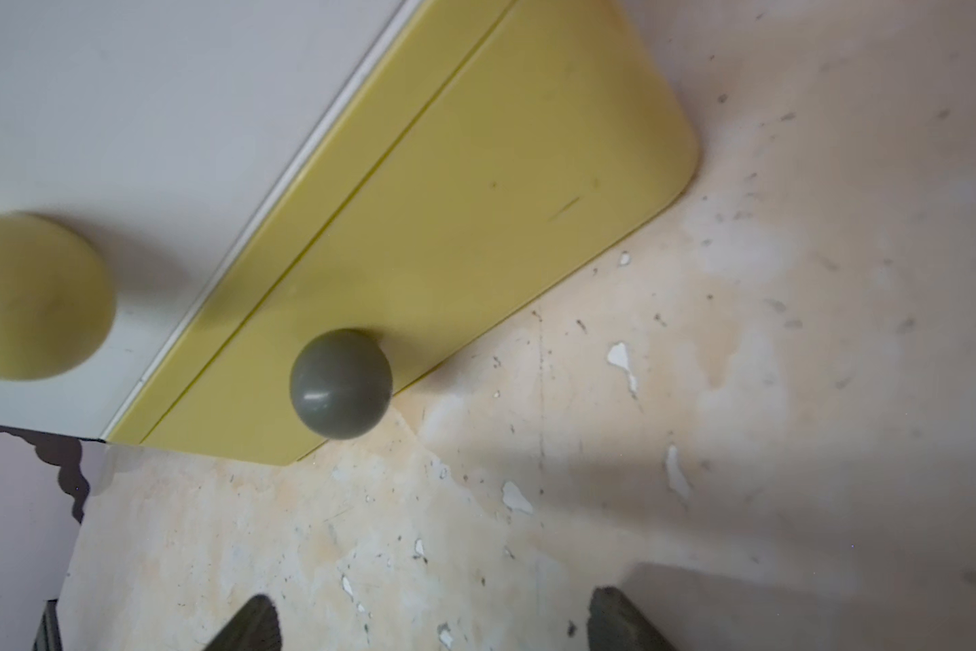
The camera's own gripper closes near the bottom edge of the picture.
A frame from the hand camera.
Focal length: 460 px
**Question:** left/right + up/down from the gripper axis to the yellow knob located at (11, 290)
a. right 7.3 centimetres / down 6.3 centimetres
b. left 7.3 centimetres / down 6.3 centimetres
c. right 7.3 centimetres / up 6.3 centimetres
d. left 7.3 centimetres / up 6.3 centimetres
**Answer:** d. left 7.3 centimetres / up 6.3 centimetres

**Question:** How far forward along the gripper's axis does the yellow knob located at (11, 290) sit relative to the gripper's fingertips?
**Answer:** 1.1 centimetres

